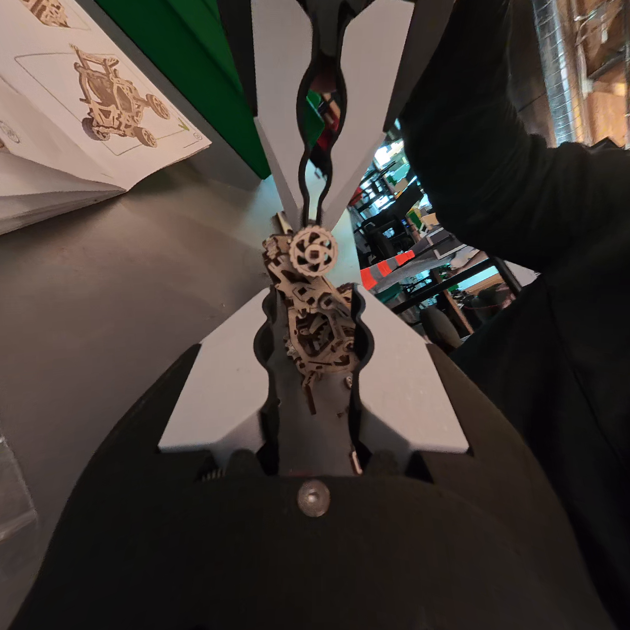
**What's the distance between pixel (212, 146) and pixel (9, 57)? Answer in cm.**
16.4 centimeters

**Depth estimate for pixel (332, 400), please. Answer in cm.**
23.5 centimeters

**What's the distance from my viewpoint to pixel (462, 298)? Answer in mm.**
2608 millimeters

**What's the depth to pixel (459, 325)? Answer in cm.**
251.7 centimeters

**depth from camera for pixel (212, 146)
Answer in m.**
0.287 meters

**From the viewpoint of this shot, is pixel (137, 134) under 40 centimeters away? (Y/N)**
Y

